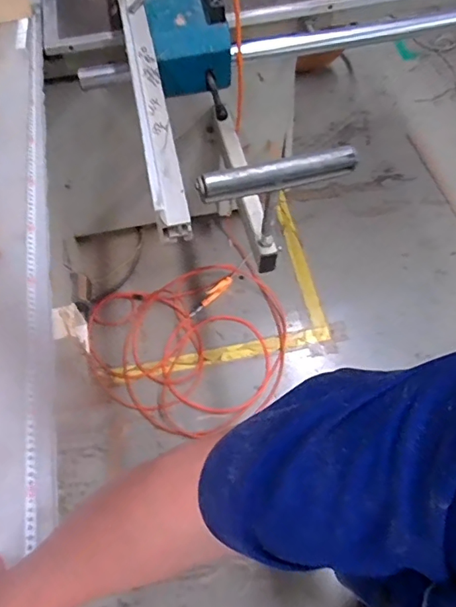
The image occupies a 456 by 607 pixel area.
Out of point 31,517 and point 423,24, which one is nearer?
point 31,517

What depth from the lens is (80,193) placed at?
1.446m

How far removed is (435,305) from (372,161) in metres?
0.610

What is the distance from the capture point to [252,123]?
137.8 centimetres

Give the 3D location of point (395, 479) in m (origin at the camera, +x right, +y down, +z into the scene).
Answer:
(0.072, 0.076, 0.219)

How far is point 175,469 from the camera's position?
1.039 ft

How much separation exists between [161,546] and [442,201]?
1870 millimetres

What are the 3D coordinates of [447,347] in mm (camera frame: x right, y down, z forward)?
(719, 140, 1655)

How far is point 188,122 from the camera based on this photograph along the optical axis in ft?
4.452

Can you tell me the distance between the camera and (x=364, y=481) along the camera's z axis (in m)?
0.233

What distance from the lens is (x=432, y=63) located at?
7.343ft

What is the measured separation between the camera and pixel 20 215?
30.18 inches

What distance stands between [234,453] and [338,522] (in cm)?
7.5

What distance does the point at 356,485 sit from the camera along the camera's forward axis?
23.6 centimetres

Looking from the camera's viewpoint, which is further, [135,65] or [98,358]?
[98,358]

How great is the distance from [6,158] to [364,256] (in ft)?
4.435

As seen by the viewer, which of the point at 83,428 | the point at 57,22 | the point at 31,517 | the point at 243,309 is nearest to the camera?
the point at 31,517

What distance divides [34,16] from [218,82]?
0.445m

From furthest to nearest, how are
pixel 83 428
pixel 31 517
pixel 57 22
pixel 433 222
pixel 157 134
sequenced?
pixel 433 222
pixel 83 428
pixel 57 22
pixel 157 134
pixel 31 517

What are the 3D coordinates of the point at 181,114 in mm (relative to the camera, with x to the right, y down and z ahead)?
(-137, -548, 1340)

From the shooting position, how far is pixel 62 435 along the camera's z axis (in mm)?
1429

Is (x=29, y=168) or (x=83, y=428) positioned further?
(x=83, y=428)

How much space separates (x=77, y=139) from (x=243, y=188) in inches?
26.51
